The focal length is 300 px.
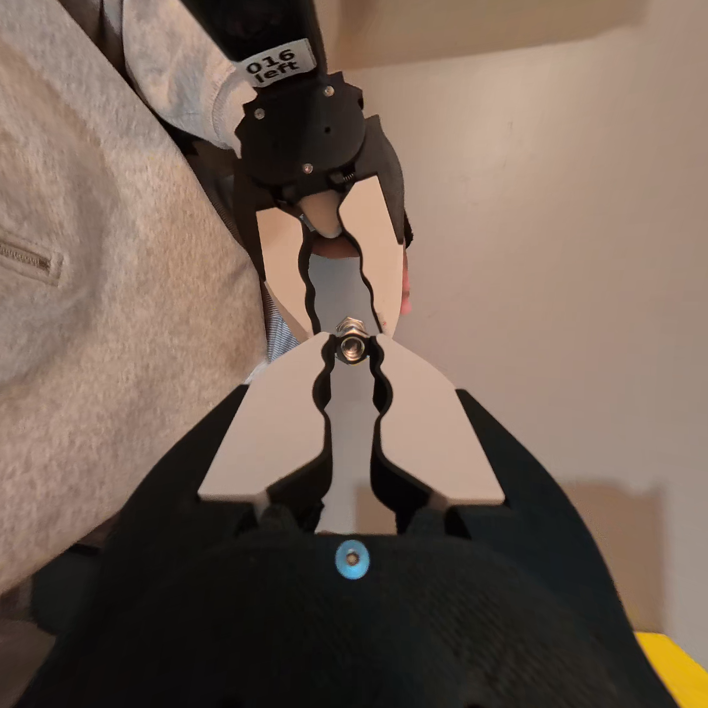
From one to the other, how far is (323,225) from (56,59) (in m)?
0.224

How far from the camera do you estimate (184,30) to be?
0.748ft

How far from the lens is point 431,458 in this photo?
0.073m

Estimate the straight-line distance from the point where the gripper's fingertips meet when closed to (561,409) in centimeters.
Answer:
25.7

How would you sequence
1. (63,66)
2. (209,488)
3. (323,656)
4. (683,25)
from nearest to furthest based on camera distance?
(323,656)
(209,488)
(63,66)
(683,25)

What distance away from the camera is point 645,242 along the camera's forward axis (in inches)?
10.90

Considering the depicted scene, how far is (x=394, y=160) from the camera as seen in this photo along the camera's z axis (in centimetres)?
16.5

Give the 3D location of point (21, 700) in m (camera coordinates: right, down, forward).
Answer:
(-0.044, 0.046, 0.040)

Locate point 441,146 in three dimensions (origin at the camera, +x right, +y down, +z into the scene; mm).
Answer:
(87, -206, 295)

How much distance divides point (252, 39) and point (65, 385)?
0.240m

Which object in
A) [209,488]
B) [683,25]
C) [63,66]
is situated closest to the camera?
[209,488]

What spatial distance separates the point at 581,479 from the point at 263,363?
1.104 feet

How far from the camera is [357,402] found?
0.314m

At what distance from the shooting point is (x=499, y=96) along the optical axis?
28.7 cm

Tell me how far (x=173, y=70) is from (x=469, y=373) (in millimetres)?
368

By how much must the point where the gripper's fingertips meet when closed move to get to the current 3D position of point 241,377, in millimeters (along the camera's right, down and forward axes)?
(-109, 30, 142)

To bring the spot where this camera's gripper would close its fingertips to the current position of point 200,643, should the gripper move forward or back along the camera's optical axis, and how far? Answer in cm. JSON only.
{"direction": "back", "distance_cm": 10.4}

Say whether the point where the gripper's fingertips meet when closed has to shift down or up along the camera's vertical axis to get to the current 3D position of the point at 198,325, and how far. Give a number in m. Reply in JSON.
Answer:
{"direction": "up", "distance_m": 0.021}

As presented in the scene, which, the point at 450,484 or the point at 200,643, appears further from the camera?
the point at 450,484

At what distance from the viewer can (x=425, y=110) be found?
0.971 feet

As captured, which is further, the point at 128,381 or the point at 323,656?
the point at 128,381

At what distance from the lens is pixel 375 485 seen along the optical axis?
0.253ft

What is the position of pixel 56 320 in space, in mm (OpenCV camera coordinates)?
(-207, -23, 207)

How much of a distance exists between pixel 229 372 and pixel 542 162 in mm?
362

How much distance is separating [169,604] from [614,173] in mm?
413

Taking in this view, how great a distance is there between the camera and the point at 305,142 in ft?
0.545

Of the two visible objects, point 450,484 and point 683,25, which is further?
point 683,25
